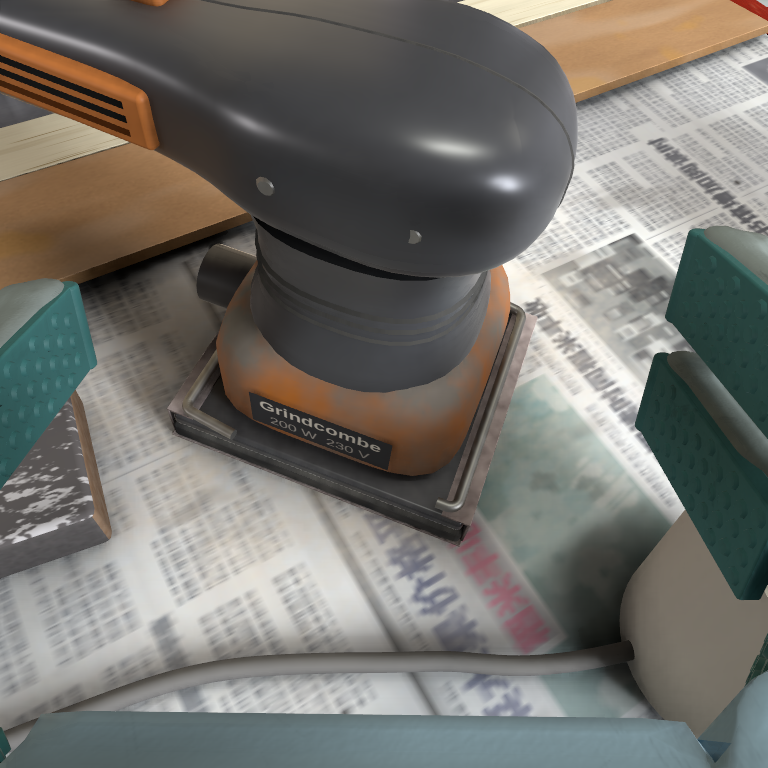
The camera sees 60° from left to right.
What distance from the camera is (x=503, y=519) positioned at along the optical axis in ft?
0.802

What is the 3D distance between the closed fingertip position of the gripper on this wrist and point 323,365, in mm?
73

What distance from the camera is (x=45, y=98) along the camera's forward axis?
0.579ft

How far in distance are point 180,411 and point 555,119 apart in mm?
158

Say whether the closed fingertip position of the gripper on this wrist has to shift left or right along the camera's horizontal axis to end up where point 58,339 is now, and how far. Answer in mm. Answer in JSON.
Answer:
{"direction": "left", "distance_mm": 57}

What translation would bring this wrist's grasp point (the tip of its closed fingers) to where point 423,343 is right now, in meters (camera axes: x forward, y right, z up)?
(0.063, 0.013, 0.002)

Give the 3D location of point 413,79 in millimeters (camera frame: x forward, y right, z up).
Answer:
(145, 6, 66)

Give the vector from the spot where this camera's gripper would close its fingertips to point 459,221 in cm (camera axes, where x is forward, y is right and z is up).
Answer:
(1.6, 1.8, 2.6)

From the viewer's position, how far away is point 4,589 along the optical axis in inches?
8.54

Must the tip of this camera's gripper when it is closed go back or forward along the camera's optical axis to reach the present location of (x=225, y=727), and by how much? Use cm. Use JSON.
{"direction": "back", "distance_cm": 8.7}

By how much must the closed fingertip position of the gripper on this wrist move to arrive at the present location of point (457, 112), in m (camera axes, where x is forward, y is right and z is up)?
(0.012, 0.017, 0.048)

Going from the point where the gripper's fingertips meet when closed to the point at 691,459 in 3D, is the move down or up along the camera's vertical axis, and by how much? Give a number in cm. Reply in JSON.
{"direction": "down", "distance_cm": 2.3}

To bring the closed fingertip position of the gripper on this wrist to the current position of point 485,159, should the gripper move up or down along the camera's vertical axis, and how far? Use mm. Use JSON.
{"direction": "up", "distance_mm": 38}

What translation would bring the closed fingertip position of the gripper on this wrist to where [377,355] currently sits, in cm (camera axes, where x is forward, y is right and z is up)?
(6.5, 0.0, -0.1)

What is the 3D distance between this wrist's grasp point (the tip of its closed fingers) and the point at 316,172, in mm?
42

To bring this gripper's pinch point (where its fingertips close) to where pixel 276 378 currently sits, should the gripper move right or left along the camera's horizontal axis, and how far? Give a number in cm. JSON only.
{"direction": "left", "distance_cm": 3.2}

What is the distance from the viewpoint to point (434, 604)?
226mm

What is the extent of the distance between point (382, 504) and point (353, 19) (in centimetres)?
14.9

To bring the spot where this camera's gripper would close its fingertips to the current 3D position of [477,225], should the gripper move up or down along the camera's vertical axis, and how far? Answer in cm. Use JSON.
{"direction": "up", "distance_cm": 2.6}

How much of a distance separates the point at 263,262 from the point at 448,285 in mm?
54
